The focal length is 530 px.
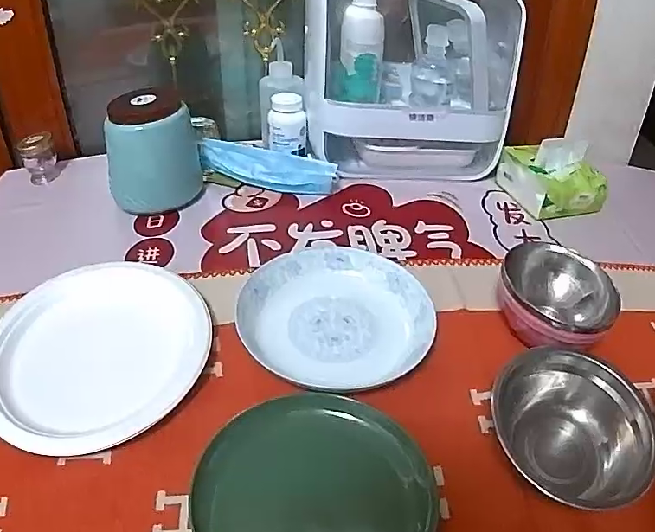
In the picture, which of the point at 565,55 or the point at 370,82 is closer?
the point at 370,82

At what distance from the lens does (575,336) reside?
43.1 cm

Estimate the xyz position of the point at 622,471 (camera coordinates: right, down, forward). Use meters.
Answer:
(0.246, 0.152, 0.364)

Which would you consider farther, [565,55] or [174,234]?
[565,55]

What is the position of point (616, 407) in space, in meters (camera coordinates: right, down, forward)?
(0.252, 0.107, 0.399)

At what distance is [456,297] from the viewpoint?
21.20 inches

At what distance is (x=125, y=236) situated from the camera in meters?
0.60

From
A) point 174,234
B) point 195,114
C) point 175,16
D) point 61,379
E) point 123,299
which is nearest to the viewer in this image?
point 61,379

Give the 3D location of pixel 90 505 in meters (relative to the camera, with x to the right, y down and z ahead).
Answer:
(-0.180, 0.174, 0.341)

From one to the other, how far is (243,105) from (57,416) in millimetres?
565

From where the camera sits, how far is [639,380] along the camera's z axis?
18.50 inches

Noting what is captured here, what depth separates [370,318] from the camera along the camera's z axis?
49.7cm

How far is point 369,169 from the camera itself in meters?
0.70

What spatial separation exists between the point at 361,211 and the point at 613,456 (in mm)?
399

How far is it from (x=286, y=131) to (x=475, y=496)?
19.57 inches

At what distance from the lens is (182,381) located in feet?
1.38

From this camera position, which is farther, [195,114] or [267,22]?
[195,114]

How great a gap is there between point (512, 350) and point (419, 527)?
0.708 ft

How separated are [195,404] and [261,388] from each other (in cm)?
5.7

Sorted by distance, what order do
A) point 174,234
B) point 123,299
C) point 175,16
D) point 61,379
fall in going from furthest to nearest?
1. point 175,16
2. point 174,234
3. point 123,299
4. point 61,379

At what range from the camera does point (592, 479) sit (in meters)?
0.38

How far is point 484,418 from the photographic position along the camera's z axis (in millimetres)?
425

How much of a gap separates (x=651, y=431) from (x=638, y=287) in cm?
27.2
